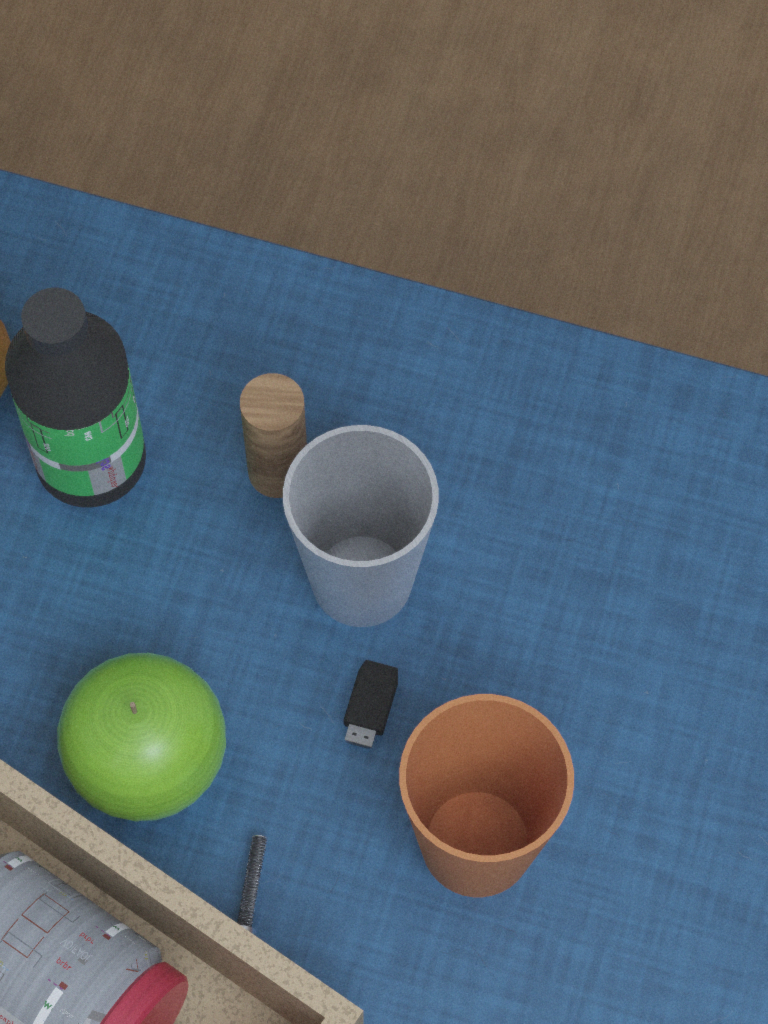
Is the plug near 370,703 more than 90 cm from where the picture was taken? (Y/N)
Y

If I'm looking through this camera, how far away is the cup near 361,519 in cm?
About 118.3 cm from the camera.

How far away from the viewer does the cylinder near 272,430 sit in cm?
113.8 cm or so.

